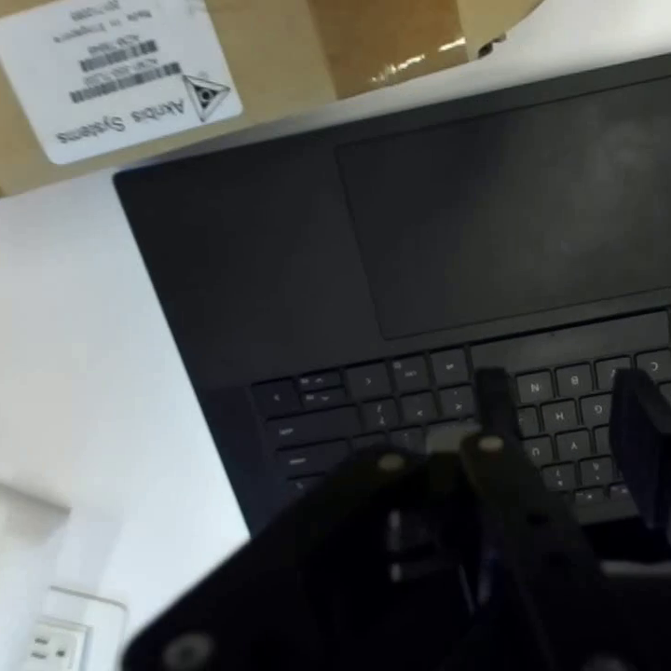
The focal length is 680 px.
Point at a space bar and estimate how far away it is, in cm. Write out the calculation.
Position in the image: (622, 336)
Opposite edges: (473, 363), (668, 328)
Size in pixels = sqrt((668 - 473)**2 + (363 - 328)**2) = 198 px
Actual size ~ 9.0 cm
Distance from the camera = focal length * actual size / size in pixels = 680 * 9.0 / 198 = 30.9 cm
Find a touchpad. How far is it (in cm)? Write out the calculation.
Position in the image: (530, 206)
Opposite edges: (516, 108), (557, 306)
Size in pixels = sqrt((557 - 516)**2 + (306 - 108)**2) = 202 px
Actual size ~ 8.7 cm
Distance from the camera = focal length * actual size / size in pixels = 680 * 8.7 / 202 = 29.3 cm
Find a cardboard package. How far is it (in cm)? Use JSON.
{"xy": [5, 94], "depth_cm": 23.8}
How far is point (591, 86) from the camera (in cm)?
27.2
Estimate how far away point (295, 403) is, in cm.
32.6
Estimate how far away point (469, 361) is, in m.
0.319
